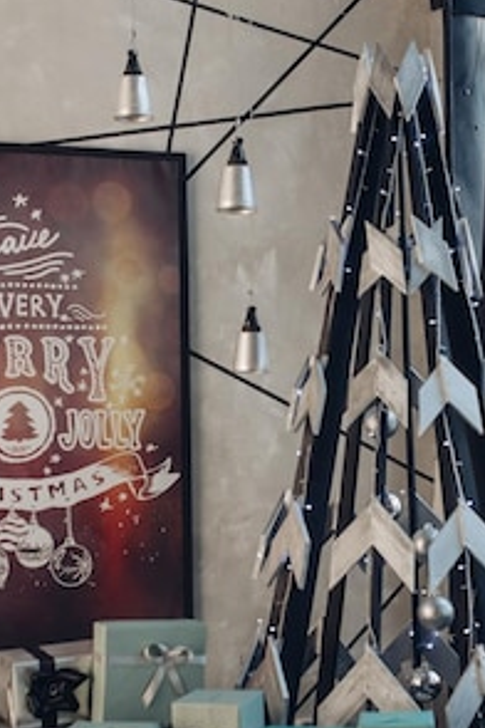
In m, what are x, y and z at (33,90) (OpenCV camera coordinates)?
(-0.67, -0.87, 4.93)

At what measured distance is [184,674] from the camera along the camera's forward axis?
414 centimetres

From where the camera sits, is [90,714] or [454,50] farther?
[454,50]

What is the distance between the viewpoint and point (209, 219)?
5.14m

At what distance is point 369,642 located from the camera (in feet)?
13.1

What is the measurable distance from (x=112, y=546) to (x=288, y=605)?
0.91 m

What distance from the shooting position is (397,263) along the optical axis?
4.12 metres

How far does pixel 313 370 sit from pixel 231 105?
129cm

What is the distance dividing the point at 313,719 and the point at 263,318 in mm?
1417

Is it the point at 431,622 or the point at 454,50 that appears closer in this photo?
the point at 431,622

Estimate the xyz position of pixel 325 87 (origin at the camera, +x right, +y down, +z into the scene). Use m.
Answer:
(0.29, -0.96, 5.31)

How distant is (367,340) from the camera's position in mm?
4321

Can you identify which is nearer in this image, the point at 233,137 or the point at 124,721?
the point at 124,721

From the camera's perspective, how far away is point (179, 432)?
5.02 metres

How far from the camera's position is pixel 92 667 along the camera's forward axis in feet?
14.0

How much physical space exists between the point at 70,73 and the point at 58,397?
1048mm

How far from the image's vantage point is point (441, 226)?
167 inches

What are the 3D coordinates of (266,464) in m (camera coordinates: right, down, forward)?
(0.08, 0.34, 5.16)

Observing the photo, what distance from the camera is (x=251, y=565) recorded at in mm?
5129

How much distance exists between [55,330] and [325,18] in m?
1.47

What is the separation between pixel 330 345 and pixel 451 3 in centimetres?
163
